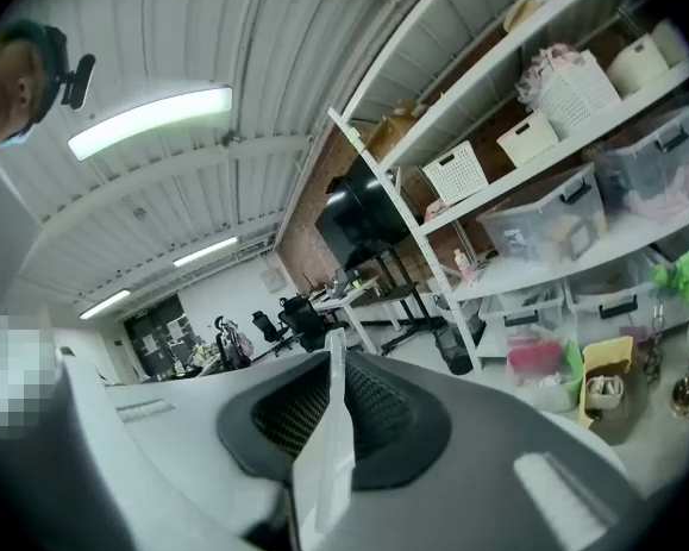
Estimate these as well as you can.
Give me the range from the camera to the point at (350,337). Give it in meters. 2.758 meters.
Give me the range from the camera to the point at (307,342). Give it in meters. 2.072 meters.
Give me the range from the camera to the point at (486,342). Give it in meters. 0.970 meters.
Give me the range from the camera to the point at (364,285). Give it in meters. 2.131 meters.
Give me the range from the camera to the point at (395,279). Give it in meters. 2.059 meters.
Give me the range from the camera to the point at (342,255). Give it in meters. 1.987 meters.
